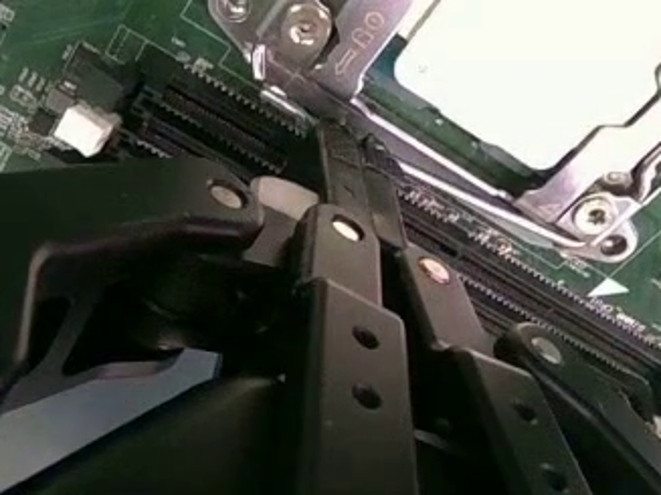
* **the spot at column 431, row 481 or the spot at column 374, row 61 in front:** the spot at column 431, row 481
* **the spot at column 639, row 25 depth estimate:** 137 millimetres
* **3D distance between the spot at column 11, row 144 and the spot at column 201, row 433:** 106 millimetres
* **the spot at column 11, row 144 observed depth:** 161 millimetres
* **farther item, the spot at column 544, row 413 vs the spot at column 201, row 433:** the spot at column 544, row 413
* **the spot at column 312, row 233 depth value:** 114 millimetres
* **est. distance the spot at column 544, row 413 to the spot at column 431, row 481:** 19 millimetres
